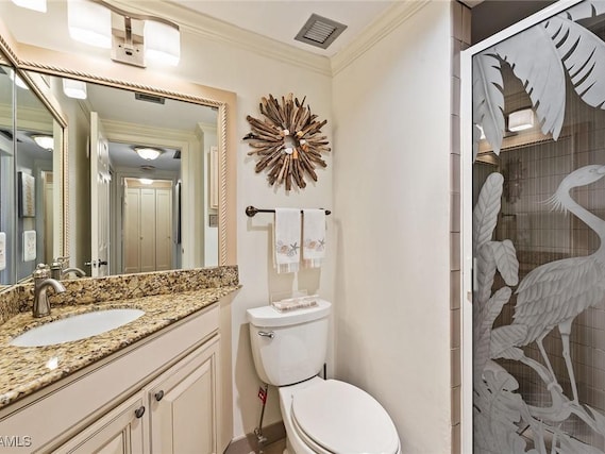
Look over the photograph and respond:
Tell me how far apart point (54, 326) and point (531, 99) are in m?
1.91

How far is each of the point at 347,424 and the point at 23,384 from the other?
107cm

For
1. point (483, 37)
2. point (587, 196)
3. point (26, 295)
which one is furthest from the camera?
point (483, 37)

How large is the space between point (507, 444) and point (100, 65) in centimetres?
228

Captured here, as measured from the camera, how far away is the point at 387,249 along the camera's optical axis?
1.50m

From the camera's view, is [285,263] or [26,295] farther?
[285,263]

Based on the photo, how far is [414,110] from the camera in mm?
1362

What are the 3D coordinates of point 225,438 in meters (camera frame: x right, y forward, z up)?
(-0.40, 1.51, -1.11)

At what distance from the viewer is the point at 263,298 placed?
65.3 inches

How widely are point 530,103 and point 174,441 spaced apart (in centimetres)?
180

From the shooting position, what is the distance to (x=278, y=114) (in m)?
1.67

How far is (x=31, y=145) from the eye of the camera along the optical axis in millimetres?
1132

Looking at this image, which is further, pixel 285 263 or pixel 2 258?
pixel 285 263

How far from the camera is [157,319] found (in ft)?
3.31

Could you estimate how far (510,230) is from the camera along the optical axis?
3.60ft

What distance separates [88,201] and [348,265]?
4.58 ft

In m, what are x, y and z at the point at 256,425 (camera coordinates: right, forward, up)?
(-0.26, 1.64, -1.14)

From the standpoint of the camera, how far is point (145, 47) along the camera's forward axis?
1.31m

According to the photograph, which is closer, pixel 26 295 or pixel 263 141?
pixel 26 295

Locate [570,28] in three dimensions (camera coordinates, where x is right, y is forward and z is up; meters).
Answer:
(0.85, 0.93, 0.63)

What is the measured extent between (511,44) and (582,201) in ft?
2.04

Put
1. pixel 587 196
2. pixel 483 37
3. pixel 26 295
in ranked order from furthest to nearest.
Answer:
pixel 483 37 → pixel 26 295 → pixel 587 196

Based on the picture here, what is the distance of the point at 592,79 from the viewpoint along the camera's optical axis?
89cm
